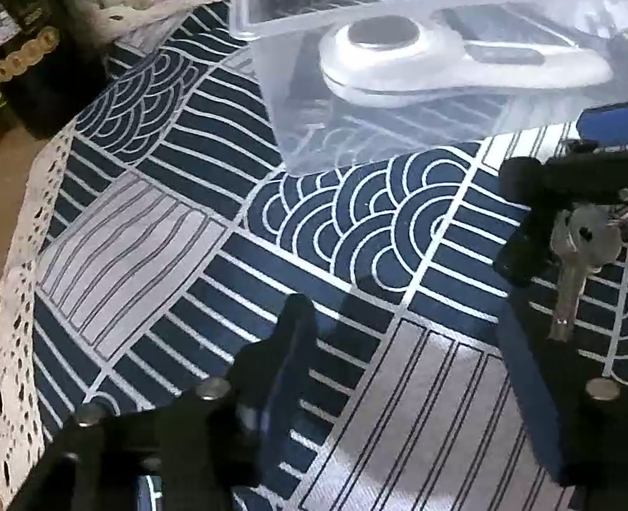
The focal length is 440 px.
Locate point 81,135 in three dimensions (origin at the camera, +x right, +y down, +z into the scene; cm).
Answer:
(-13.6, -6.1, 22.0)

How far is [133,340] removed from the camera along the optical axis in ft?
0.482

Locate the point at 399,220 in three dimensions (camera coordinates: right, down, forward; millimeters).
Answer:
(32, -13, 163)

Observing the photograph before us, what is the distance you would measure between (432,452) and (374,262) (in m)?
0.069

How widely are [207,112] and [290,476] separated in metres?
0.166

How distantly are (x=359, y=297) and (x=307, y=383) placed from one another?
35mm

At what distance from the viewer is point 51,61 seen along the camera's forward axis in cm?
20.6

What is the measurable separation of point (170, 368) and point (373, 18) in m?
0.130

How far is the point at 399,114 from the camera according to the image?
0.157 meters

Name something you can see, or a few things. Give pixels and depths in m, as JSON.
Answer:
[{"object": "tabletop", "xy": [178, 232], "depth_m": 0.174}, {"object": "bin", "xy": [407, 31], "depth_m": 0.125}, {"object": "keys", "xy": [576, 261], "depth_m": 0.131}]

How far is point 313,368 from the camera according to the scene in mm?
139

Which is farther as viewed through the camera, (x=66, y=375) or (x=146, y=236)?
(x=146, y=236)

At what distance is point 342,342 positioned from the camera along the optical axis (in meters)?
0.143

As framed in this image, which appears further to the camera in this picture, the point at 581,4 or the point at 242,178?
the point at 242,178

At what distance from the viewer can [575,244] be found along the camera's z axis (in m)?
0.132

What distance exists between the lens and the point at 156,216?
18.0cm

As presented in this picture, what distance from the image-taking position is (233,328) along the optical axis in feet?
0.492

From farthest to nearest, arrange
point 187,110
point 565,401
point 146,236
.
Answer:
point 187,110 > point 146,236 > point 565,401
